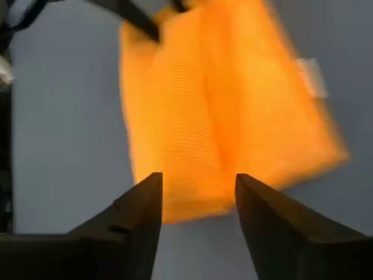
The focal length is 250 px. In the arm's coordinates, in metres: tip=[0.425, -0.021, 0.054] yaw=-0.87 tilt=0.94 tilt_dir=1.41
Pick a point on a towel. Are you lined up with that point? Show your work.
Towel: pixel (212, 117)
Where the gripper would land if it went straight down: (253, 193)
Offset right in the image ≈ -0.017 m
Offset up in the image ≈ 0.048 m
Image right, in the arm's axes = (cos(yaw), sin(yaw)) = (cos(-0.87), sin(-0.87)) = (0.645, -0.764)
Image up, in the arm's axes = (-sin(yaw), cos(yaw)) = (0.764, 0.645)
Move = offset right · image right + offset up · image up = -0.017 · (0.645, -0.764) + 0.048 · (0.764, 0.645) = (0.026, 0.044) m
New position = tip + move = (0.425, -0.021) + (0.026, 0.044) = (0.451, 0.023) m
Distance to move = √(0.026² + 0.044²) = 0.051 m
Lined up (within 0.02 m)? 0.051 ≥ 0.02, so no
